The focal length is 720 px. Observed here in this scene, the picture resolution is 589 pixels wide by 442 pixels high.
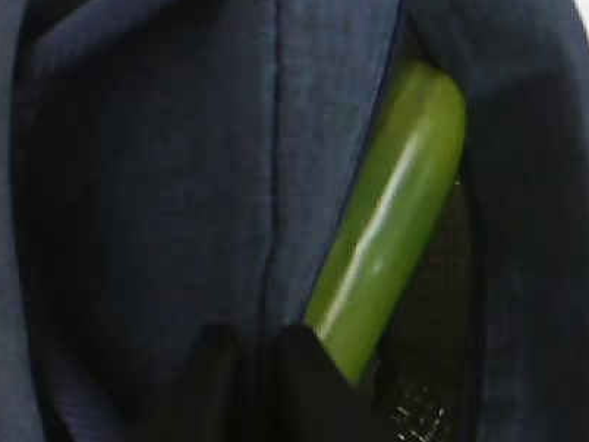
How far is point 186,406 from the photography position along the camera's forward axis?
9.0cm

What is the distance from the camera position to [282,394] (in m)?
0.097

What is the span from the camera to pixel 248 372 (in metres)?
0.107

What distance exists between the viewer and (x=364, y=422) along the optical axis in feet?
0.293
